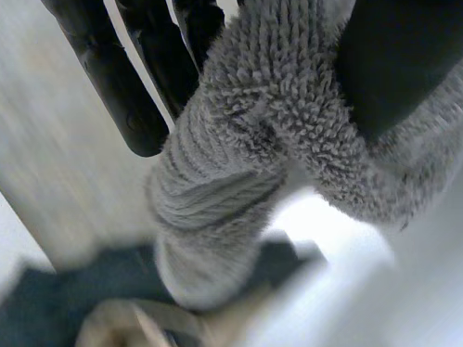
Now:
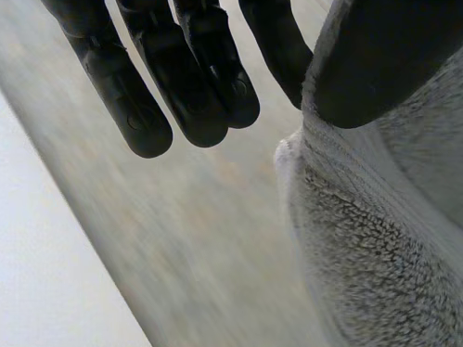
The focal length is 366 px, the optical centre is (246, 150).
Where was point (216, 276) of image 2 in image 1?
[58, 116]
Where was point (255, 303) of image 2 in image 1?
[95, 143]
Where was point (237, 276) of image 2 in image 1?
[79, 118]
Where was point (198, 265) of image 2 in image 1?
[40, 104]
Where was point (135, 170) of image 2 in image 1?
out of view
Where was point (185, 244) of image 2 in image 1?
[27, 83]
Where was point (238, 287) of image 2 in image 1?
[80, 128]
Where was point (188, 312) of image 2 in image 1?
[28, 146]
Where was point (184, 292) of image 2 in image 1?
[24, 128]
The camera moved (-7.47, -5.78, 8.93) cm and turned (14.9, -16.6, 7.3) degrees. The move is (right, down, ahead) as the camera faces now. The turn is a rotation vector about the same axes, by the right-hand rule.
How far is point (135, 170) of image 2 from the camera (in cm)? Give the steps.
Match in image 1: out of view, so can't triangulate
Depth ≈ 58.6 cm
